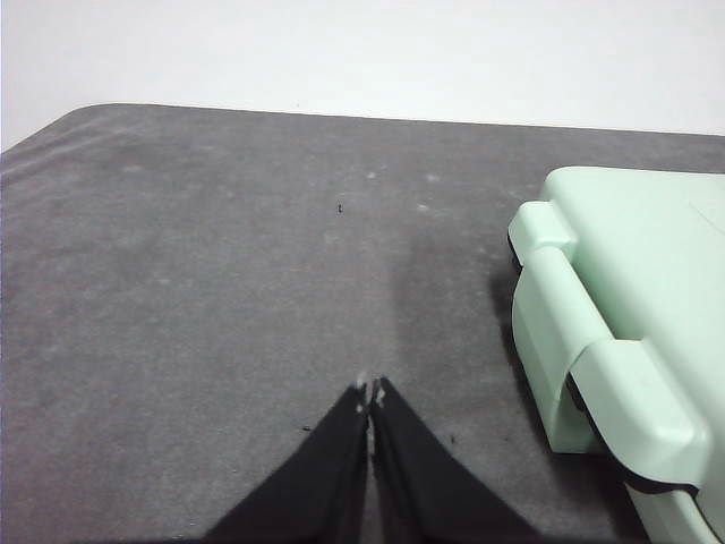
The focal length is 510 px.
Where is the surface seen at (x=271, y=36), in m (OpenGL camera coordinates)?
(-0.122, 0.289, -0.634)

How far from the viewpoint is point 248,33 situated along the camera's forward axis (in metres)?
0.632

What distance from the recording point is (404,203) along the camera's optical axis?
475 millimetres

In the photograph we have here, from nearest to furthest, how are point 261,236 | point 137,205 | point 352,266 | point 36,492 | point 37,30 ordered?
point 36,492 < point 352,266 < point 261,236 < point 137,205 < point 37,30

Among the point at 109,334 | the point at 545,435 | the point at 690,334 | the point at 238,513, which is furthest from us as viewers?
the point at 109,334

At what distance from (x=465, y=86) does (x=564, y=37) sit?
13.2cm

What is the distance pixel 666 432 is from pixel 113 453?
22.9 centimetres

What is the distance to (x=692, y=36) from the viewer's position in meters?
0.646

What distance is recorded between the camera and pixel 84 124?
603 mm

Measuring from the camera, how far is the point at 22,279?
34.5cm

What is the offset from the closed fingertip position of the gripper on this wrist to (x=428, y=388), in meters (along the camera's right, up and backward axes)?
(0.031, -0.034, -0.162)

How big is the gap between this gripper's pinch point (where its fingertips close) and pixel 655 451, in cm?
10.6

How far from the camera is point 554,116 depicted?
2.289 feet

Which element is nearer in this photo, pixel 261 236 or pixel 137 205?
pixel 261 236

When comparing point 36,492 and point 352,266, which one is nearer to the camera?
point 36,492

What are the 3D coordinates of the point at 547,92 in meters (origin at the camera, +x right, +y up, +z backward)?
(0.232, 0.237, -0.680)

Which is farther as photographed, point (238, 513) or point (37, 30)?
point (37, 30)

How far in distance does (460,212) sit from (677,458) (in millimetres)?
321

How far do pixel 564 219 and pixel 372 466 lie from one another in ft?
0.681

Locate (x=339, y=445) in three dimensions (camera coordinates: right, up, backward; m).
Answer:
(-0.005, -0.030, -0.088)

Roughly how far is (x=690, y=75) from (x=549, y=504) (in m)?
0.662

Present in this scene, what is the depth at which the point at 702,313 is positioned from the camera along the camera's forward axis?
8.13 inches

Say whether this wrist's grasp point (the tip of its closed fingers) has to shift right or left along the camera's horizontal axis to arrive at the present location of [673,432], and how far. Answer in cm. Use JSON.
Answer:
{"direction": "right", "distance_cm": 9.7}

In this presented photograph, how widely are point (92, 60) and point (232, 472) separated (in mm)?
610

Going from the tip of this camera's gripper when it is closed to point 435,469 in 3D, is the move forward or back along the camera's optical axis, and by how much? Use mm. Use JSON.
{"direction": "back", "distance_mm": 43}

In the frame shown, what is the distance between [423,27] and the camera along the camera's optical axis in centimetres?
63.5

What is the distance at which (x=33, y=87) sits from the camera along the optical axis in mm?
658
